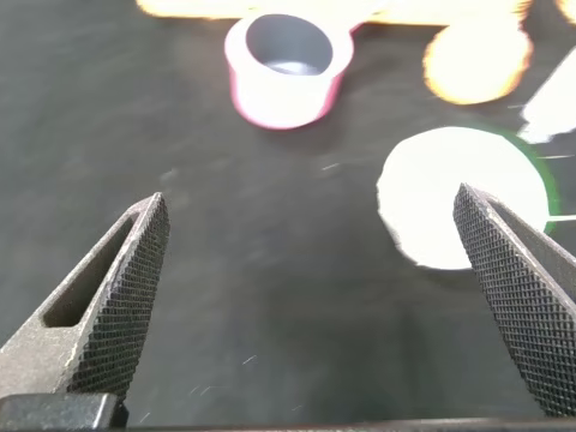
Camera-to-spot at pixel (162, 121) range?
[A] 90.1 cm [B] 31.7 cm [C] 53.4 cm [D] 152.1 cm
B

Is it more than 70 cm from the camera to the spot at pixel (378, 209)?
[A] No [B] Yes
A

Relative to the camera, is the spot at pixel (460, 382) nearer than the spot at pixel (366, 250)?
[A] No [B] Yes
B

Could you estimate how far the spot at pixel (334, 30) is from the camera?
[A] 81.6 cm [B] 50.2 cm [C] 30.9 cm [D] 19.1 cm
C

